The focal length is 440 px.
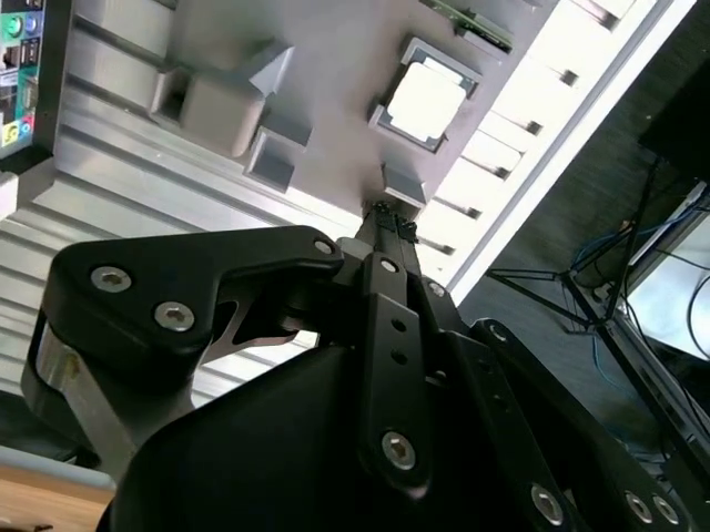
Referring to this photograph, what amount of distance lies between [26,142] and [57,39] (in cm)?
7.9

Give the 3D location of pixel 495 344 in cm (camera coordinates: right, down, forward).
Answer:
(3.6, 2.0, 11.2)

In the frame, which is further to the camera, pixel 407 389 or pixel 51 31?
pixel 51 31

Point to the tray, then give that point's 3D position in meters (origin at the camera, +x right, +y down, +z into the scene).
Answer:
[323,67], at (-0.020, -0.135, 0.300)

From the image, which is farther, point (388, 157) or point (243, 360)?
point (243, 360)

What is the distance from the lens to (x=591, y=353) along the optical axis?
1558mm

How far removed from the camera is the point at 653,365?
3.565 ft

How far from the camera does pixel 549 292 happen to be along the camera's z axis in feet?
4.326

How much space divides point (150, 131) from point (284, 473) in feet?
1.095

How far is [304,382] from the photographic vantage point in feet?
0.250

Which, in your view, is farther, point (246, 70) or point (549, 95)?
point (549, 95)

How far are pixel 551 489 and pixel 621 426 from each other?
2092 mm

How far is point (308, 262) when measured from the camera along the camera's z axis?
0.340ft

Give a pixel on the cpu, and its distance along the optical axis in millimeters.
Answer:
(427, 102), 296 millimeters

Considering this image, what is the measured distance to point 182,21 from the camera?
11.31 inches

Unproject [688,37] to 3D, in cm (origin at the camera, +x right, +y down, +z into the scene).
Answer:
(79.2, -53.7, 103.0)

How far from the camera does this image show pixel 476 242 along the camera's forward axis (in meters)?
0.380

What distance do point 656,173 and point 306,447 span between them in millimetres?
1442

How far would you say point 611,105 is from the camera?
31.7 cm
